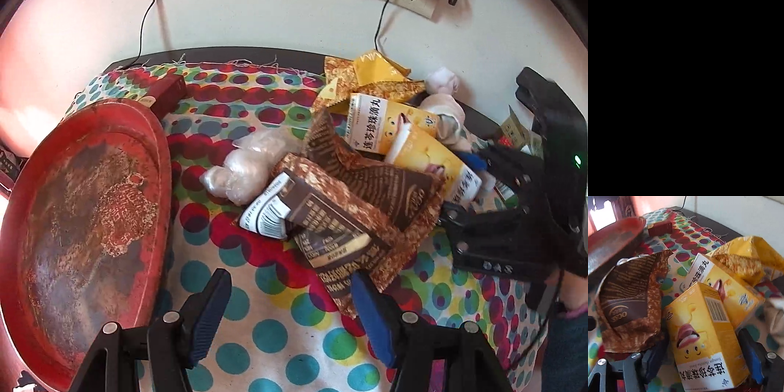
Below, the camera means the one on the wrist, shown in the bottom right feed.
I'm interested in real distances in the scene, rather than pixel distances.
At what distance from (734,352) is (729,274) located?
6.1 cm

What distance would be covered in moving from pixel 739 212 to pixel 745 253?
0.685 ft

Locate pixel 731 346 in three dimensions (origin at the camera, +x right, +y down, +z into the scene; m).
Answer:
(0.030, 0.035, 0.075)

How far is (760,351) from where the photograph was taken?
0.068 metres

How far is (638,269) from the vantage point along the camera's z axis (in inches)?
4.75

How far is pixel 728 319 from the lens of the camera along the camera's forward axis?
88 millimetres

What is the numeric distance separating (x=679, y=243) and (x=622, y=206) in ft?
7.816

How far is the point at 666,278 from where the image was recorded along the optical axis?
18.3 centimetres

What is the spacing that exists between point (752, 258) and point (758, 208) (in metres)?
0.190

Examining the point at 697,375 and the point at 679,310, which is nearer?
the point at 697,375

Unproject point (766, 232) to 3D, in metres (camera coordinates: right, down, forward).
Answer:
(0.159, -0.132, 0.200)

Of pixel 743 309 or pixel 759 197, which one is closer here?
pixel 743 309

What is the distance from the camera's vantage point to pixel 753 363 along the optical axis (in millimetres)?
65

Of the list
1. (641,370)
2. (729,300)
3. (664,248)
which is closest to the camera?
(641,370)

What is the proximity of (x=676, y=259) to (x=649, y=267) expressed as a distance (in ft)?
0.300

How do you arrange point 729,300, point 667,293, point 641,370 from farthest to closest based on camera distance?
point 667,293
point 729,300
point 641,370

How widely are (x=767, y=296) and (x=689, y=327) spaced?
12.4 cm

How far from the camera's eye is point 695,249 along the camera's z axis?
0.221m

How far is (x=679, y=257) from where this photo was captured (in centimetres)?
21.1

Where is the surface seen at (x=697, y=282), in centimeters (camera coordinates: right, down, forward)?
(0.8, -0.8, 9.0)

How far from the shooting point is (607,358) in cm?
11.8

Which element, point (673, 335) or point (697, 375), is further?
point (673, 335)

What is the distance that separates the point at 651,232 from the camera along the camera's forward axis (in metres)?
0.268
